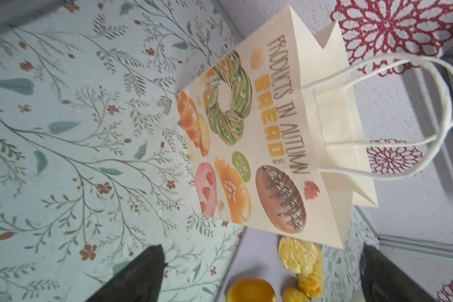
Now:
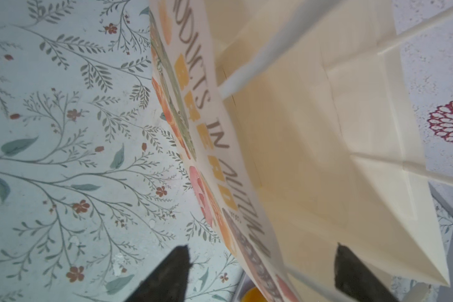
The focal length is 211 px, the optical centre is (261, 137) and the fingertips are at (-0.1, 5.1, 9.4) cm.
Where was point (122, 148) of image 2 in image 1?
[145, 143]
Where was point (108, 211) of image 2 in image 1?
[126, 195]
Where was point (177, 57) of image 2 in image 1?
[260, 76]
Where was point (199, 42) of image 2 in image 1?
[288, 70]
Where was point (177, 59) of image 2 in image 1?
[260, 77]
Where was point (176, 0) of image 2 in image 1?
[275, 53]
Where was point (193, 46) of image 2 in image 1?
[282, 72]
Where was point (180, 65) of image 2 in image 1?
[263, 80]
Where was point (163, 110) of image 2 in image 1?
[181, 118]
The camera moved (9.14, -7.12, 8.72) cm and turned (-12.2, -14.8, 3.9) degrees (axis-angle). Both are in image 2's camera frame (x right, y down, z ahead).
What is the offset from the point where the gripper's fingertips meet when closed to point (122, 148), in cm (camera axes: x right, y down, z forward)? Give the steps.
Same point in image 1: (145, 143)
Lens distortion: small
Corrected for the turn = (145, 143) rotated by (12.2, 14.8, -3.9) degrees = (207, 105)
Disparity in x = 207 − 122 = 85 px
Pixels from centre = 207 − 261 = -54 px
Depth = (focal length × move right − pixels from centre × move ahead) ÷ disparity = (211 × 9.14 − (-54) × 8.72) ÷ 85 = (1928.54 − (-470.88)) ÷ 85 = 2399.42 ÷ 85 = 28.2 cm
Right of the camera ≈ -18.5 cm
Down from the camera ≈ 1.3 cm
From the fingertips = (right, down, depth) − fingertips = (-18.5, 1.3, 28.2) − (-0.1, 5.1, 9.4) = (-18.4, -3.8, 18.8) cm
Would closing now pinch that exact spot? no
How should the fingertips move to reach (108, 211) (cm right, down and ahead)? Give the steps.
Same point in image 1: (126, 195)
Lens distortion: small
Corrected for the turn = (126, 195) rotated by (12.2, 14.8, -3.9) degrees = (199, 151)
Disparity in x = 199 − 108 = 91 px
Pixels from centre = 199 − 261 = -62 px
Depth = (focal length × move right − pixels from centre × move ahead) ÷ disparity = (211 × 9.14 − (-62) × 8.72) ÷ 91 = (1928.54 − (-540.64)) ÷ 91 = 2469.18 ÷ 91 = 27.1 cm
Right of the camera ≈ -19.6 cm
Down from the camera ≈ 8.8 cm
From the fingertips = (right, down, depth) − fingertips = (-19.6, 8.8, 27.1) − (-0.1, 5.1, 9.4) = (-19.5, 3.7, 17.7) cm
Would closing now pinch that exact spot? no
